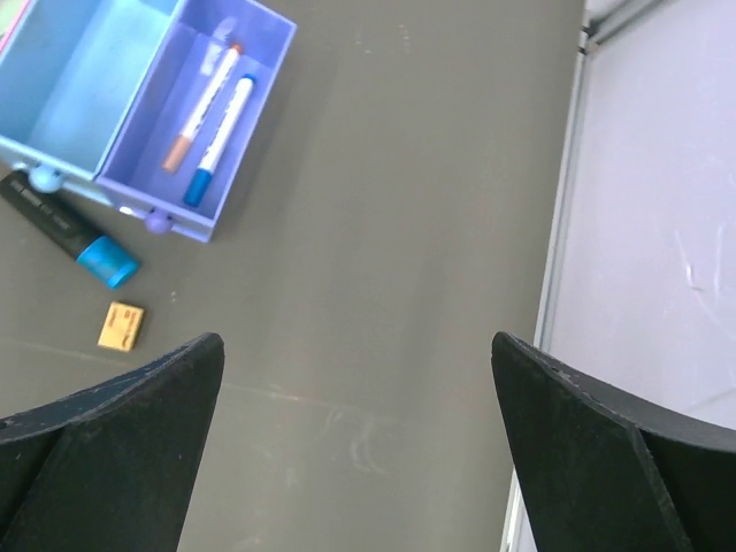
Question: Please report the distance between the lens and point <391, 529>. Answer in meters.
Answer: I'd say 0.396 meters.

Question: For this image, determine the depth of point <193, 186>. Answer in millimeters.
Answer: I'd say 354 millimeters.

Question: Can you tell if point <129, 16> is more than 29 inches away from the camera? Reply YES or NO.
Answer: NO

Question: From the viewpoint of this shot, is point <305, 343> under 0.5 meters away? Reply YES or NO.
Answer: YES

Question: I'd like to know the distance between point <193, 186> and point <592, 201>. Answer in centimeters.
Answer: My estimate is 43.1 centimeters.

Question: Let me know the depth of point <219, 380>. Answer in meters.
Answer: Looks like 0.144 meters.

